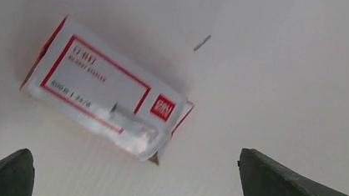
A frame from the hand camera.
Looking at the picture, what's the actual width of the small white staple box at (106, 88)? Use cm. 3.6 centimeters
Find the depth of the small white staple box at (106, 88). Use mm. 159 millimeters
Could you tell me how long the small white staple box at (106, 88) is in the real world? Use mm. 72 millimeters
